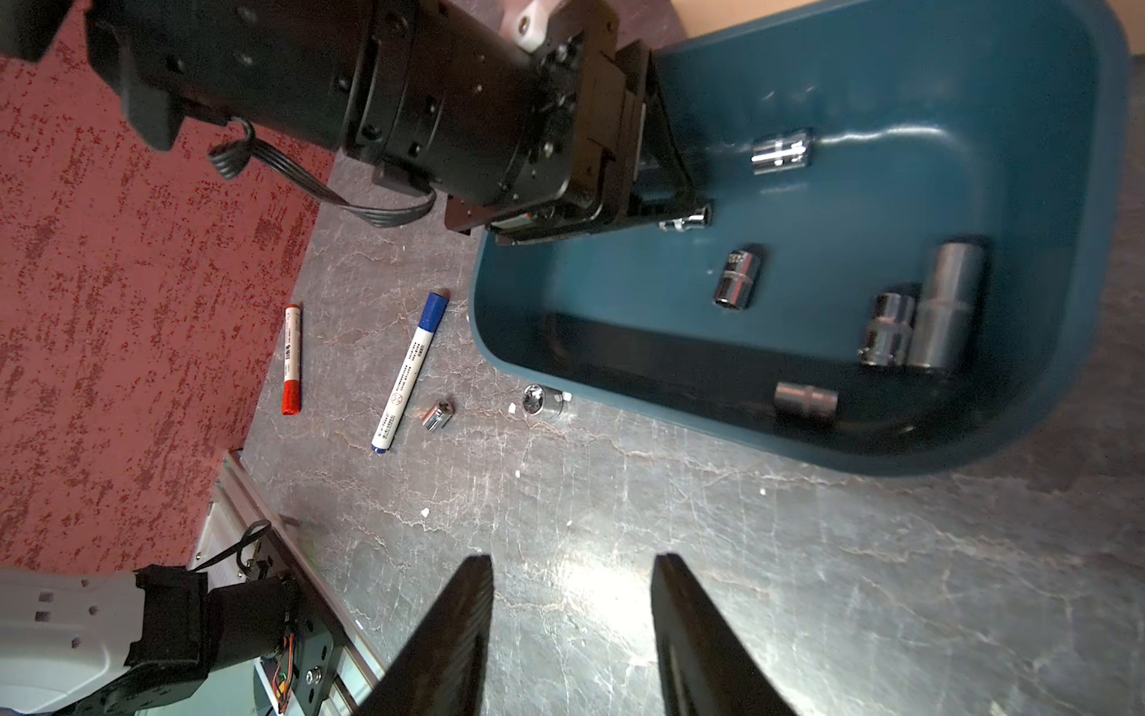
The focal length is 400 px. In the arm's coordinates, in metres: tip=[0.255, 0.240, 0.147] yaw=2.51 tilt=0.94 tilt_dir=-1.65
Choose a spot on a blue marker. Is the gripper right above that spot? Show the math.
Blue marker: at (411, 366)
Going straight down, the gripper lands at: (726, 530)
Offset right in the picture ≈ -0.257 m
Offset up in the picture ≈ 0.112 m
Picture right, in the arm's axes = (cos(yaw), sin(yaw)) = (cos(2.51), sin(2.51)) = (-0.807, 0.590)
Picture up, in the arm's axes = (-sin(yaw), cos(yaw)) = (-0.590, -0.807)
Move = offset right * picture right + offset up * picture up = -0.257 * (-0.807, 0.590) + 0.112 * (-0.590, -0.807) = (0.141, -0.242) m
New position = tip + move = (0.255, 0.240) + (0.141, -0.242) = (0.396, -0.002) m
Distance to move = sqrt(0.141^2 + (-0.242)^2) = 0.280 m
Lined up (within 0.02 m)? 0.280 >= 0.02, so no
